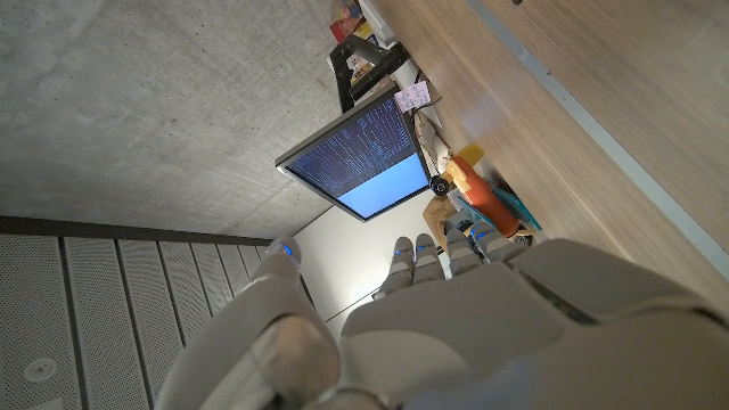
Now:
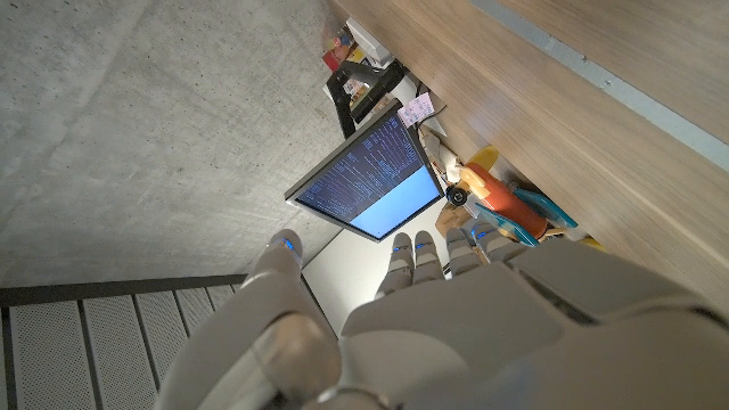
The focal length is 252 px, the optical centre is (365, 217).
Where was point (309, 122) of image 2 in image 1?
[309, 92]
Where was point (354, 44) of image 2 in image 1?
[363, 19]
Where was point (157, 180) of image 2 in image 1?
[149, 128]
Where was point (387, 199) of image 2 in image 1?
[377, 181]
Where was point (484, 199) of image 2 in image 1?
[465, 193]
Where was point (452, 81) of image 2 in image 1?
[446, 73]
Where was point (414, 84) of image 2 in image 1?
[415, 69]
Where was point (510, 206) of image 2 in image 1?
[487, 203]
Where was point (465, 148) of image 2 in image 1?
[457, 142]
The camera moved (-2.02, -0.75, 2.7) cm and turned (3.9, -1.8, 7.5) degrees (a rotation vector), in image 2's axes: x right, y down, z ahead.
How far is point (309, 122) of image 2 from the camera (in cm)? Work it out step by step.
Match in image 1: (309, 92)
Lens distortion: small, but non-square pixels can throw off triangulation
Depth ≈ 131.1 cm
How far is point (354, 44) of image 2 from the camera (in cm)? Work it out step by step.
Match in image 1: (363, 19)
Lens distortion: small, but non-square pixels can throw off triangulation
Depth ≈ 95.1 cm
